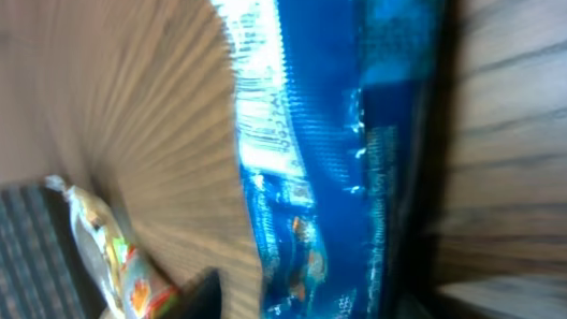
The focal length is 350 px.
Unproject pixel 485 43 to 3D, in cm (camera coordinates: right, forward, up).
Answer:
(3.9, 6.4, 2.2)

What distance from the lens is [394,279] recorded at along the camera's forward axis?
7.6 centimetres

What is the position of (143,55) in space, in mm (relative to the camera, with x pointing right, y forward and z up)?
(-77, 196, 58)

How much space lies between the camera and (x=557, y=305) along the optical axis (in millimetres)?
66

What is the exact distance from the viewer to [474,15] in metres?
0.06

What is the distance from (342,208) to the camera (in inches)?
2.61

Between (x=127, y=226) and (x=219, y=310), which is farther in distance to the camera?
(x=127, y=226)

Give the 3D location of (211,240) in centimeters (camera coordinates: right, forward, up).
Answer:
(-4.0, 19.5, -4.5)

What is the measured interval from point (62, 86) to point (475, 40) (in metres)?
0.46

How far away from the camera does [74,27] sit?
0.967ft

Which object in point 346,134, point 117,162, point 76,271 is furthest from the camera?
point 76,271

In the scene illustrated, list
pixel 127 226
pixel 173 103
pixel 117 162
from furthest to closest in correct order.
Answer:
pixel 127 226
pixel 117 162
pixel 173 103

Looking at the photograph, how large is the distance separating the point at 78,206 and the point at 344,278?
1.149 ft

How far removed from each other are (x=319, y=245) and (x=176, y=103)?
13.3cm

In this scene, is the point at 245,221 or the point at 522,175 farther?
the point at 245,221

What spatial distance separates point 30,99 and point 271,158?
831mm

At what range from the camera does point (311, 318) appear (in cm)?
7.6

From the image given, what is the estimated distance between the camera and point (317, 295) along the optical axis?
7.4 cm

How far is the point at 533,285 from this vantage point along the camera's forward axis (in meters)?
0.07

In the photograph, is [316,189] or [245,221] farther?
[245,221]

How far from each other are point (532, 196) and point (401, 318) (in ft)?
0.13

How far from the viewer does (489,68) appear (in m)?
0.07

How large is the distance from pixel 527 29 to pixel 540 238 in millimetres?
40
